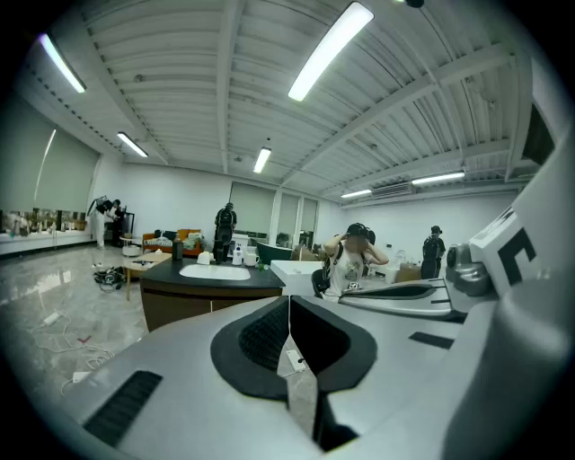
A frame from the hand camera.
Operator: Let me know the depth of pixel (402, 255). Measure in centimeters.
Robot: Depth: 321 cm.
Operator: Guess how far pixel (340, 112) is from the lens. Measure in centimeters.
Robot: The camera is 156 cm from pixel (340, 112).
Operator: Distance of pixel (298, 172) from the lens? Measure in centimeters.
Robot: Estimated at 353 cm.
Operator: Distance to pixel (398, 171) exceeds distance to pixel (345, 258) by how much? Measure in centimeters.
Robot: I'd say 132 cm.
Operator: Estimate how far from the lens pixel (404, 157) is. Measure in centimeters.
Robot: Close to 210 cm.
